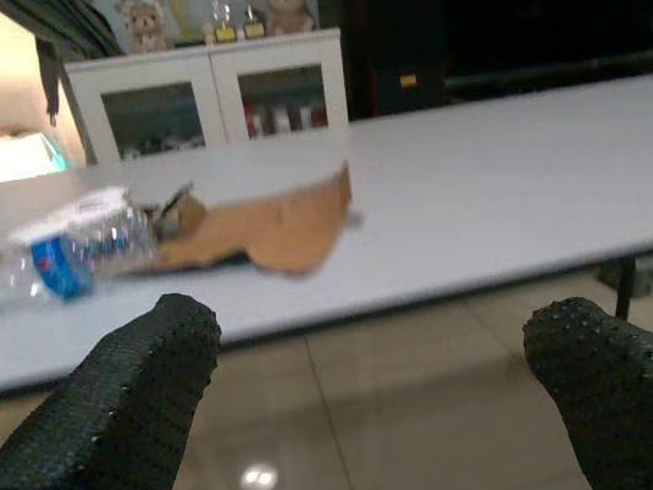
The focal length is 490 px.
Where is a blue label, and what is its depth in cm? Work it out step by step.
Pixel: (65, 276)
Endpoints: (41, 242), (80, 295)
Size in the image = sqrt((80 - 41)^2 + (295 - 242)^2) = 66 px
Actual size ≈ 4.5 cm
Distance from the camera = focal length * actual size / size in the image = 490 * 4.5 / 66 = 33.4 cm
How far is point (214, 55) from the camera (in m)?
1.197
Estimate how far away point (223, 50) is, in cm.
119.8
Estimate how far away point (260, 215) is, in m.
0.461
